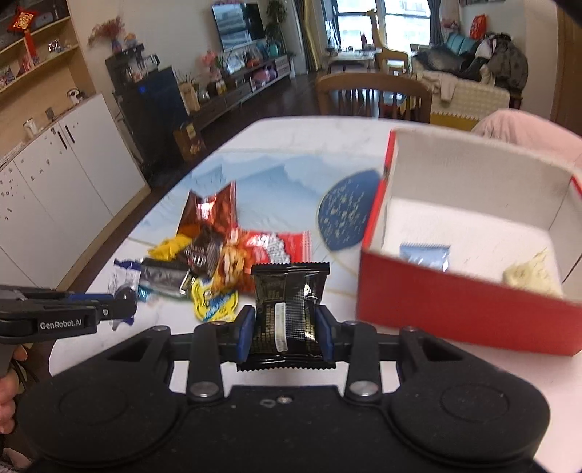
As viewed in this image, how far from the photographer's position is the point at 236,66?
3025mm

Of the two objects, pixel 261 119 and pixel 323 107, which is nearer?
pixel 323 107

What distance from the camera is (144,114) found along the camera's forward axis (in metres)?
1.814

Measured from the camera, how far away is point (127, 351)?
0.236 ft

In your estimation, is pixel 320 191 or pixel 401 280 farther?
pixel 320 191

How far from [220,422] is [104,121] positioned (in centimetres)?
218.1

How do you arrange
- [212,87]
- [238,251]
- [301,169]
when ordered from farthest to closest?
1. [212,87]
2. [301,169]
3. [238,251]

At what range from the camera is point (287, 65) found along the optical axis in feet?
12.057

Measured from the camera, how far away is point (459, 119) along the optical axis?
1448 mm

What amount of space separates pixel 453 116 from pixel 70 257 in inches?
112.92

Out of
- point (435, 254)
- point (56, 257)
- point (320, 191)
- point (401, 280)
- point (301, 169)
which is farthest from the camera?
point (56, 257)

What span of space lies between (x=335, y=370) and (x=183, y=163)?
7.943ft

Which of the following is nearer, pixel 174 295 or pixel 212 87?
pixel 174 295

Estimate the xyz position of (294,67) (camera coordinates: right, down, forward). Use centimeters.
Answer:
(12.9, -306.4, 390.1)

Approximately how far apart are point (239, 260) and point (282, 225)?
0.106 m

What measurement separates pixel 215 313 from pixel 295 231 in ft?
0.492

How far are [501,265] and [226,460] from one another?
0.348 m

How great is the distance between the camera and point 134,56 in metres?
1.676

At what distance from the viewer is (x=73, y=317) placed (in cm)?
13.3

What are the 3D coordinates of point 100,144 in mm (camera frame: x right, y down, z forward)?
(-1355, -746, 1521)

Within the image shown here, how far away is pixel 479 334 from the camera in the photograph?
190 mm

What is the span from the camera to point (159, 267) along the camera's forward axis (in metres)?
0.327

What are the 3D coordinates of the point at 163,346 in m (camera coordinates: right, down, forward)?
(-0.040, 0.032, 0.077)
